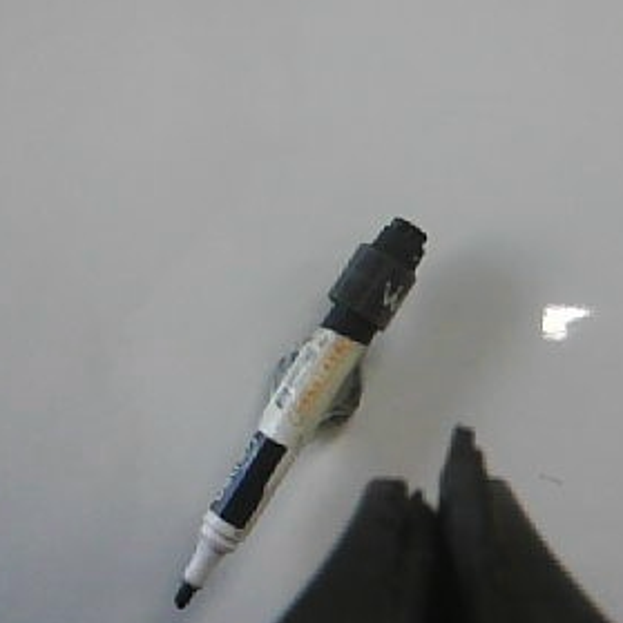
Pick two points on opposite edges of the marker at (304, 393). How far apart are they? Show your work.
Actual span ≈ 13.9 cm
Edge pixels: (174, 602), (411, 224)
Span in pixels = √((411 - 174)² + (602 - 224)²) = 446 px
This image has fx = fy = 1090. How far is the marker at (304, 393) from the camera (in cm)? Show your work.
Depth = focal length × actual span / span in pixels = 1090 × 13.9 / 446 = 34.0 cm
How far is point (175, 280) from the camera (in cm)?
36.9
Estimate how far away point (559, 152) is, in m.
0.374
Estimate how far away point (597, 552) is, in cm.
35.9
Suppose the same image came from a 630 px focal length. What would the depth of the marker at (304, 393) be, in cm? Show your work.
Depth = focal length × actual span / span in pixels = 630 × 13.9 / 446 = 19.6 cm
